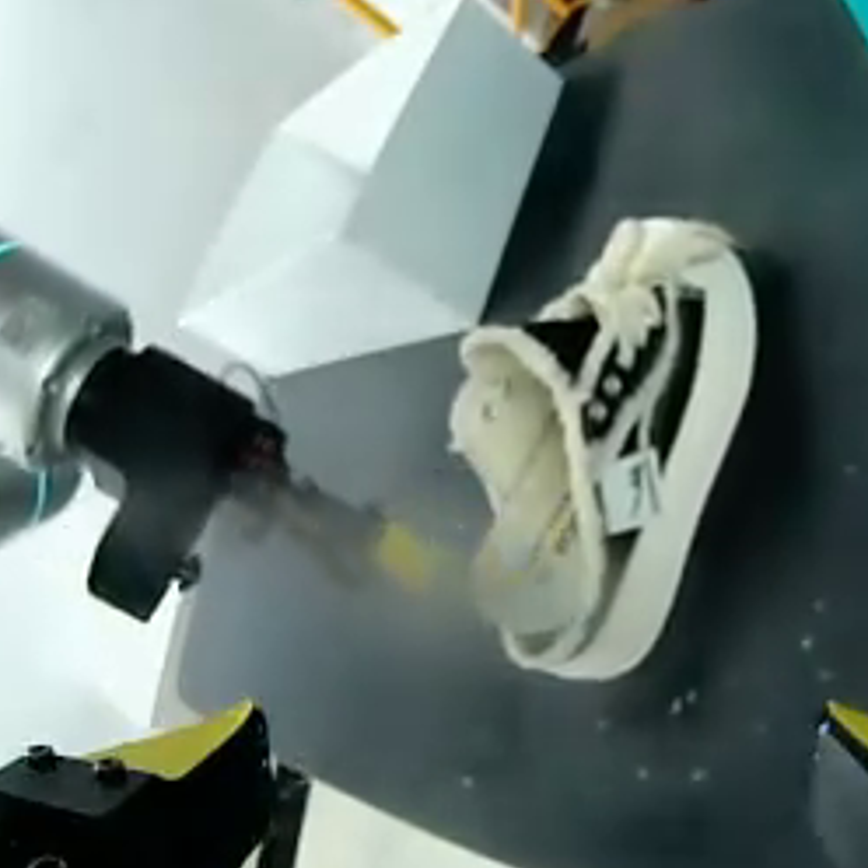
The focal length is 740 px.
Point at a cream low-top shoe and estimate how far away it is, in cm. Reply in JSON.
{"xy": [617, 425], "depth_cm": 34.3}
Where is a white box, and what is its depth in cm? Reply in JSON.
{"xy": [386, 197], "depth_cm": 52.1}
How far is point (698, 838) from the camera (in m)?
0.30
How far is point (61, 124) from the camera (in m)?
1.32
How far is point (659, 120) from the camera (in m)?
0.54
